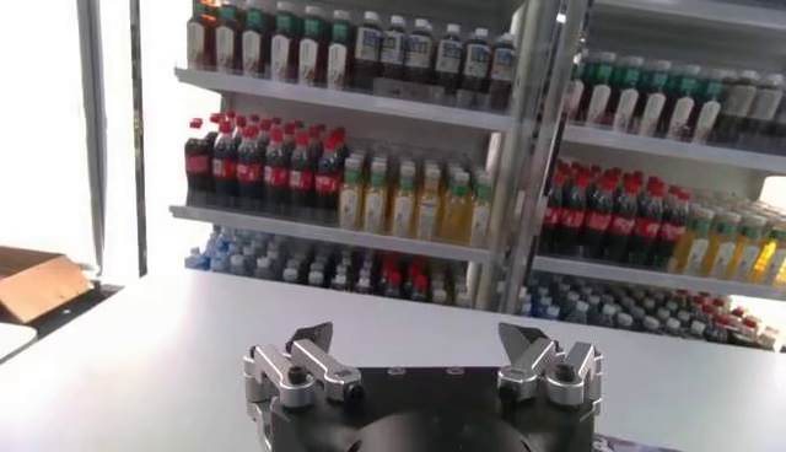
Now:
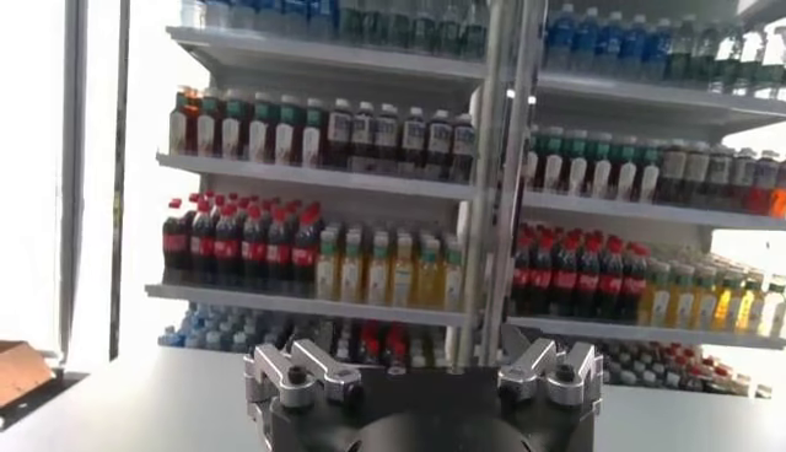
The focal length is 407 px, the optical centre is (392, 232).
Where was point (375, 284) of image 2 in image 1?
[399, 215]
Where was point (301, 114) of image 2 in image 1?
[327, 28]
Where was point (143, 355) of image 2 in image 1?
[167, 277]
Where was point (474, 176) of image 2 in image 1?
[511, 105]
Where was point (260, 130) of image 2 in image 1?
[283, 45]
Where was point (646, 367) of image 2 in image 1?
[671, 314]
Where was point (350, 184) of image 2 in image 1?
[378, 109]
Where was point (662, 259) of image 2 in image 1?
[706, 205]
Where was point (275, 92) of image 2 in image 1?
[299, 3]
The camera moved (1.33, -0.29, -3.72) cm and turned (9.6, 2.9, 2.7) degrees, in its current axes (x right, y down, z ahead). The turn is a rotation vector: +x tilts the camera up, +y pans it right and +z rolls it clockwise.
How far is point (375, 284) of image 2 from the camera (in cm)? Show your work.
In image 1: (399, 215)
Lens distortion: small
With the camera's turn undone = (399, 215) rotated by (-9.6, -2.9, -2.7) degrees = (379, 284)
Disparity in x = 379 − 375 = 4 px, too small to triangulate
Depth by eye ≈ 112.9 cm
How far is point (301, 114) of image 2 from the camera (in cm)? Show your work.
In image 1: (327, 28)
Lens distortion: small
With the camera's turn undone = (327, 28) rotated by (-9.6, -2.9, -2.7) degrees = (303, 109)
Disparity in y = 109 − 114 = -5 px, too small to triangulate
Depth by eye ≈ 111.5 cm
